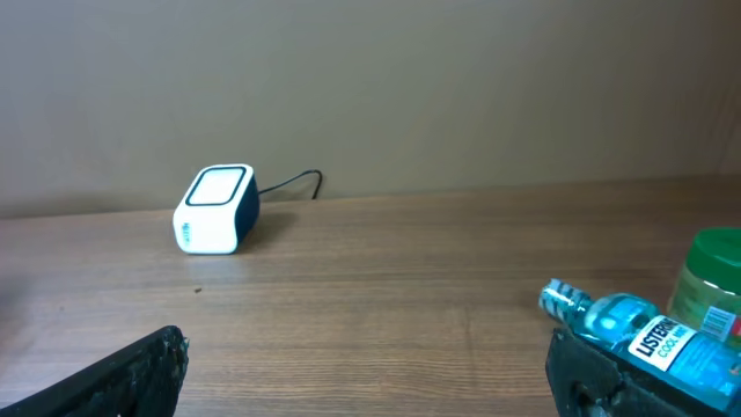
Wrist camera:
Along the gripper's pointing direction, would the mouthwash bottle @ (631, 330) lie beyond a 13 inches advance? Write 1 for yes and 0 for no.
0
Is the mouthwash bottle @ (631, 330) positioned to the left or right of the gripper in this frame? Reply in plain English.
Right, no doubt.
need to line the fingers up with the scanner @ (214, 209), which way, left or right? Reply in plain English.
It's left for the scanner @ (214, 209).
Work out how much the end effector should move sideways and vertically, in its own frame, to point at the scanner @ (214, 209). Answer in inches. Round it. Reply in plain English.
The in-plane displacement from the gripper axis to the scanner @ (214, 209) amounts to 8 inches to the left and 5 inches down.
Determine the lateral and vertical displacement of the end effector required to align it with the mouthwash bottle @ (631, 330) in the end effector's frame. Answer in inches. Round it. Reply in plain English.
It's 8 inches to the right and 5 inches down.
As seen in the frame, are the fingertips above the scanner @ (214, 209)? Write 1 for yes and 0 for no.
0.
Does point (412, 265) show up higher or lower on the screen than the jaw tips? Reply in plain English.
Point (412, 265) is higher in the picture.
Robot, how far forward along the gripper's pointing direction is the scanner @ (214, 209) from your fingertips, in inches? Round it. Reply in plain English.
15 inches along the approach axis.
